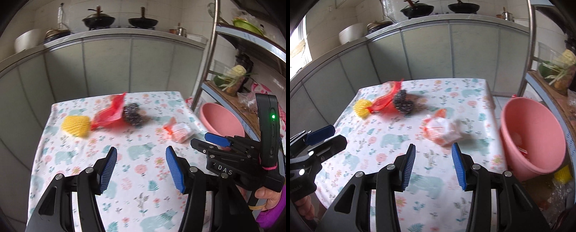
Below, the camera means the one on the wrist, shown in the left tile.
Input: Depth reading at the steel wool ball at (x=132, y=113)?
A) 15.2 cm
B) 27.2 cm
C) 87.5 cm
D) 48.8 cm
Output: B
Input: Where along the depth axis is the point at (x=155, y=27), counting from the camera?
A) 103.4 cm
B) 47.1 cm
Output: A
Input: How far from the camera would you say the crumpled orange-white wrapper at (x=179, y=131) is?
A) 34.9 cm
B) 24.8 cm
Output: B
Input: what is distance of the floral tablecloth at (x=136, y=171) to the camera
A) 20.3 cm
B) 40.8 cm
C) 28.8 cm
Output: A
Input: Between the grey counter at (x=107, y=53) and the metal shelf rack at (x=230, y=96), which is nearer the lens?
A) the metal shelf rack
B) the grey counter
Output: A
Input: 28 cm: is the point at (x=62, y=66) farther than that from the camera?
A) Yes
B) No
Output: A
